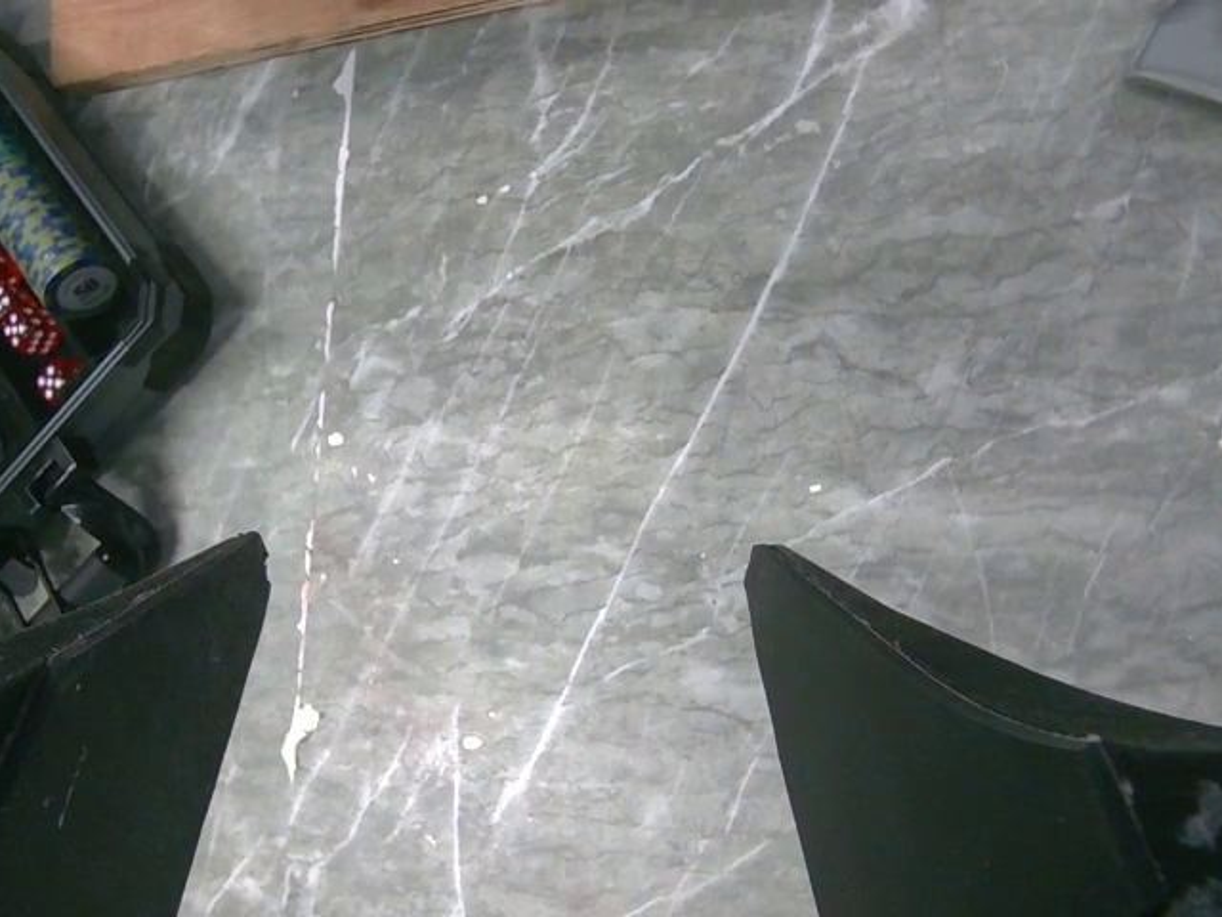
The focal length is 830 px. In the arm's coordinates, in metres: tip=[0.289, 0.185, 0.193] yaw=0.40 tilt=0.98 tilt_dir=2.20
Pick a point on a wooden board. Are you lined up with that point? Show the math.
Wooden board: pixel (128, 42)
Spot straight below the gripper: (678, 533)
Error right in the image ≈ -0.258 m
Error up in the image ≈ 0.237 m
Image right, in the arm's axes = (cos(yaw), sin(yaw)) = (cos(0.40), sin(0.40)) = (0.921, 0.389)
Image up, in the arm's axes = (-sin(yaw), cos(yaw)) = (-0.389, 0.921)
Move = error right * image right + error up * image up = -0.258 * (0.921, 0.389) + 0.237 * (-0.389, 0.921) = (-0.330, 0.118) m
Goal = tip + move = (0.289, 0.185) + (-0.330, 0.118) = (-0.041, 0.303) m
Distance to move = sqrt((-0.330)^2 + 0.118^2) = 0.350 m
Lined up (within 0.02 m)? 0.350 >= 0.02, so no
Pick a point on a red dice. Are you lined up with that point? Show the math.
Red dice: pixel (62, 371)
Spot straight below the gripper: (678, 533)
Error right in the image ≈ -0.281 m
Error up in the image ≈ 0.075 m
Image right, in the arm's axes = (cos(yaw), sin(yaw)) = (cos(0.40), sin(0.40)) = (0.921, 0.389)
Image up, in the arm's axes = (-sin(yaw), cos(yaw)) = (-0.389, 0.921)
Move = error right * image right + error up * image up = -0.281 * (0.921, 0.389) + 0.075 * (-0.389, 0.921) = (-0.288, -0.040) m
Goal = tip + move = (0.289, 0.185) + (-0.288, -0.040) = (0.001, 0.145) m
Distance to move = sqrt((-0.288)^2 + (-0.040)^2) = 0.291 m
Lined up (within 0.02 m)? 0.291 >= 0.02, so no
